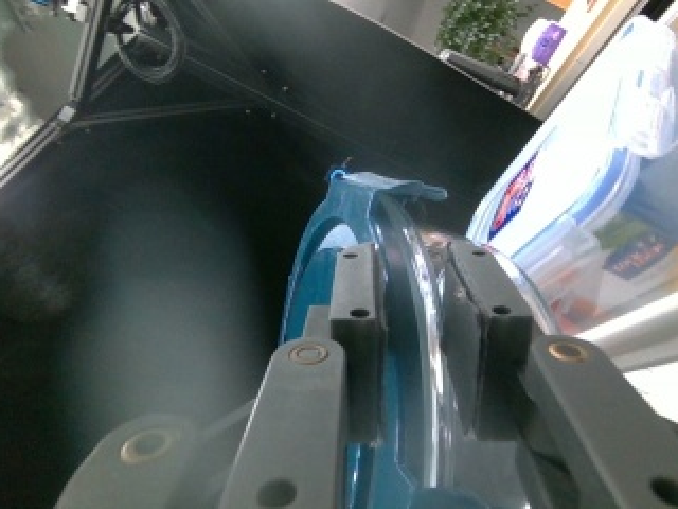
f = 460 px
[INFO] pixel (331, 247) compared to pixel (255, 26), nearer: pixel (331, 247)
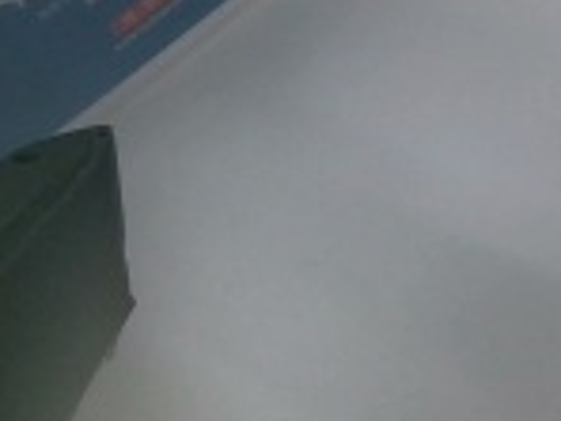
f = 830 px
[INFO] pixel (164, 293) compared to pixel (54, 286), nearer: pixel (54, 286)
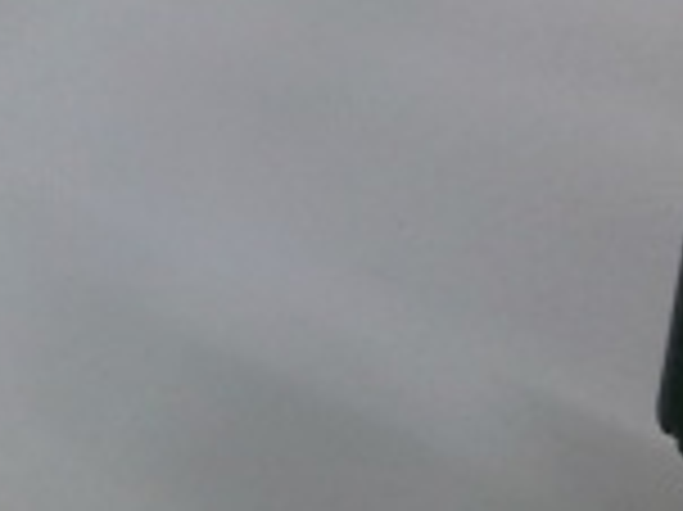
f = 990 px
[INFO] pixel (269, 15) compared to pixel (355, 282), nearer: pixel (355, 282)
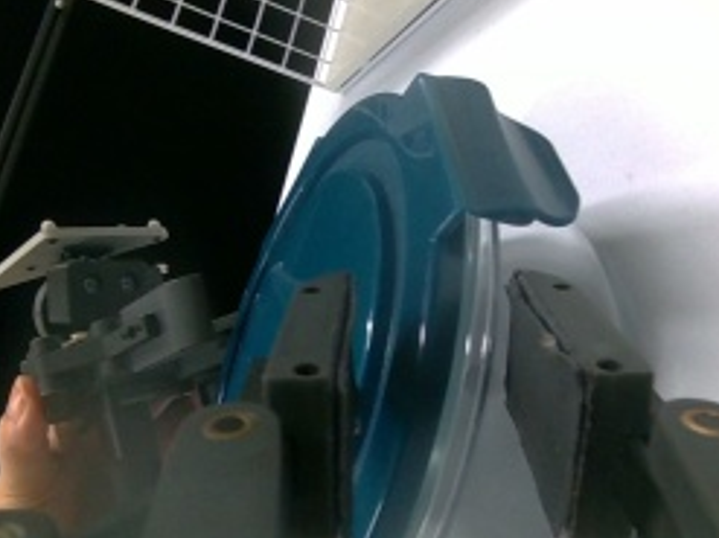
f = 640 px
[INFO] pixel (208, 251) compared to pixel (586, 59), nearer: pixel (586, 59)
